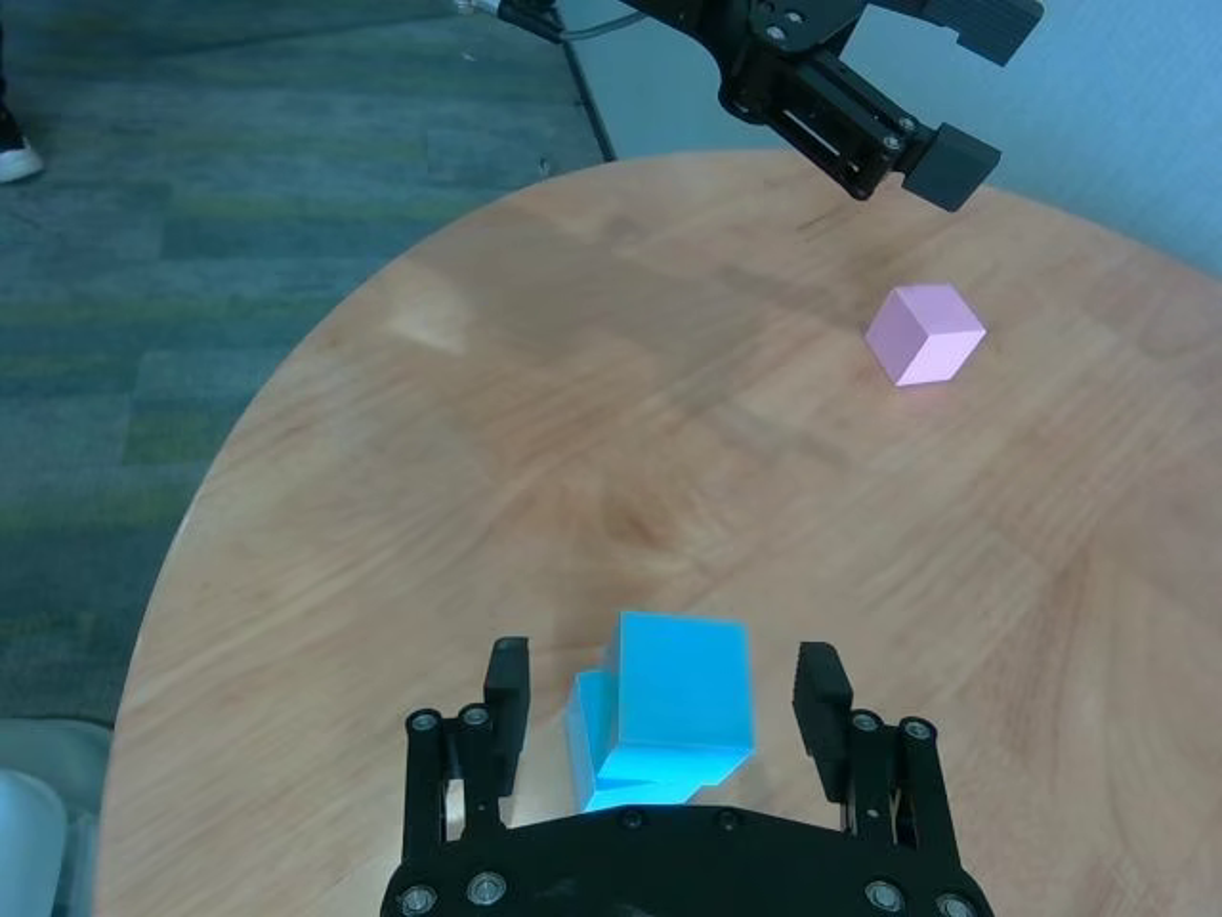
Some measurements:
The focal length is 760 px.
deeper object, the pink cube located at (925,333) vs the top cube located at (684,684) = pink cube
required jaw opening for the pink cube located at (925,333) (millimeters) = 43
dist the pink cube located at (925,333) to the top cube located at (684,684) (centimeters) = 20.8
